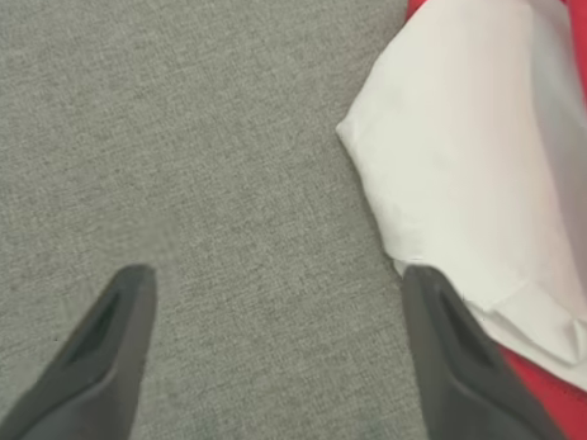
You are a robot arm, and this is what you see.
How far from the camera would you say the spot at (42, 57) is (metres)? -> That's 0.242 metres.
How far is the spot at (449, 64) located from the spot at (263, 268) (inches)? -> Looks like 3.6 inches.
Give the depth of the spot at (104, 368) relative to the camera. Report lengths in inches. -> Maybe 3.1 inches.
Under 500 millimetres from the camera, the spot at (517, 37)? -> yep
